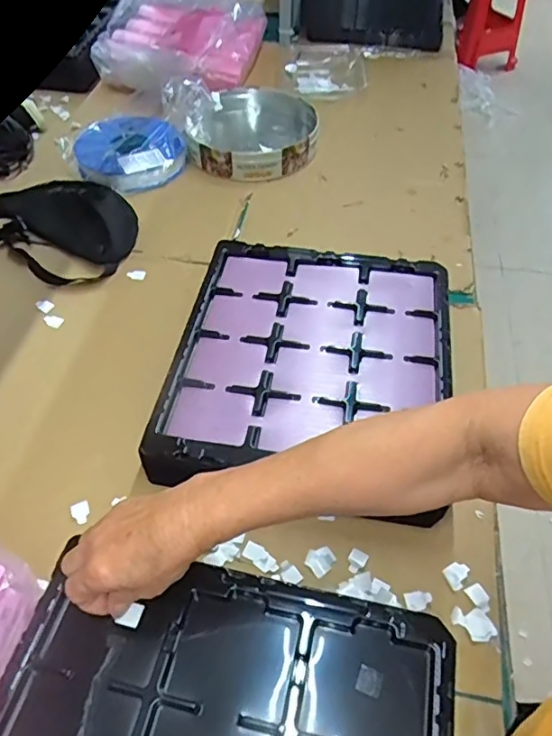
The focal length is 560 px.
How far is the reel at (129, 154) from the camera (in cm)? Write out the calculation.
Edge pixels: (73, 154), (186, 154)
Physical span: about 19.9 cm
Apparent span = 186 - 73 = 113 px
Depth = focal length * physical span / apparent span = 560 * 19.9 / 113 = 98.6 cm
